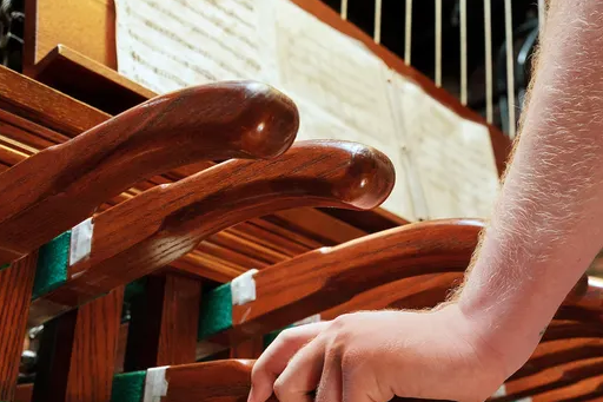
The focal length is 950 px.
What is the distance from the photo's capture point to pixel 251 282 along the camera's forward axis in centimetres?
105

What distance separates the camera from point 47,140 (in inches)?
40.9

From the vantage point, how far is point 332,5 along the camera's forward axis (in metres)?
3.65

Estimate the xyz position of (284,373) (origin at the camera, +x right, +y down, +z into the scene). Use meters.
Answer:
(-0.01, 0.13, 0.70)

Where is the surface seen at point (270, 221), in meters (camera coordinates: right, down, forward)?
(-0.04, 0.03, 1.24)

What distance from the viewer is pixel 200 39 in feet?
4.93

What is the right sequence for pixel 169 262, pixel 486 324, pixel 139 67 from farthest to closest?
1. pixel 139 67
2. pixel 169 262
3. pixel 486 324

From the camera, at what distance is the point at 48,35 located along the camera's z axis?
127 centimetres

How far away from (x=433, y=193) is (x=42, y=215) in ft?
3.56

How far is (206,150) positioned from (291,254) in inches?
21.3

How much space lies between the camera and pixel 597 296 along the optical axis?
1020mm

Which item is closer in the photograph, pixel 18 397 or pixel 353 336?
pixel 353 336

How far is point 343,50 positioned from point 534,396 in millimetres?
752

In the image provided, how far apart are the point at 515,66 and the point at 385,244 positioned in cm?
252

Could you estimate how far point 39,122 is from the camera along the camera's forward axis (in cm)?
104

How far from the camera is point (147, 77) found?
1360 millimetres

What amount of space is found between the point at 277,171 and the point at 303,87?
869 millimetres

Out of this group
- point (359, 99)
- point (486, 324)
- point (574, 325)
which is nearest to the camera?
point (486, 324)

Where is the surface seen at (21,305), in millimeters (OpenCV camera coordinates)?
(-277, 106, 986)

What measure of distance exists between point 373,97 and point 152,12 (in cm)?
54

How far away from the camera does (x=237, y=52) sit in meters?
1.56

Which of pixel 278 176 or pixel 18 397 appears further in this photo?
pixel 18 397

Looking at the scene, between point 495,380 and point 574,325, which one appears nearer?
point 495,380
